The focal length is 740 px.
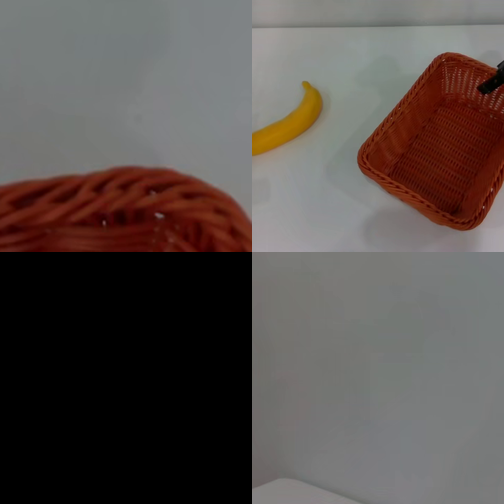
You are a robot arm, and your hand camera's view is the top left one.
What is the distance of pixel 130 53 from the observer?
377 millimetres

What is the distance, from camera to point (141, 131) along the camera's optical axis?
13.96 inches

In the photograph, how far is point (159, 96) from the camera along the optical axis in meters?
0.365

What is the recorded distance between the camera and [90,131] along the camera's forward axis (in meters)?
0.353

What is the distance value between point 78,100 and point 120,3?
6.5cm

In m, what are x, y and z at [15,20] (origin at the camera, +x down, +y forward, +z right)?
(-0.055, 0.383, -0.057)

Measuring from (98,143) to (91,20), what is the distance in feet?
0.241

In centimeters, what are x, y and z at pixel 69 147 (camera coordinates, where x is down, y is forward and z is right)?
(1.0, 34.8, -2.7)

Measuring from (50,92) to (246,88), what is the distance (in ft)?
0.317

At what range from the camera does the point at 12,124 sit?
35.2 cm

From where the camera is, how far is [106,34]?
382 mm

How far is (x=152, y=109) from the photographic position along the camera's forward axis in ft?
1.186

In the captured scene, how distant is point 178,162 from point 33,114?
0.073 metres

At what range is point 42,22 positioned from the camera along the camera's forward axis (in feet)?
1.258

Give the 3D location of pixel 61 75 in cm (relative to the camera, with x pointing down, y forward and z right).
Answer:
(-2.5, 36.8, -3.2)

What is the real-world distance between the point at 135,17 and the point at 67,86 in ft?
0.181

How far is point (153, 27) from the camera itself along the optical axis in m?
0.386

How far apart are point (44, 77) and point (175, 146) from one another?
7.4 centimetres
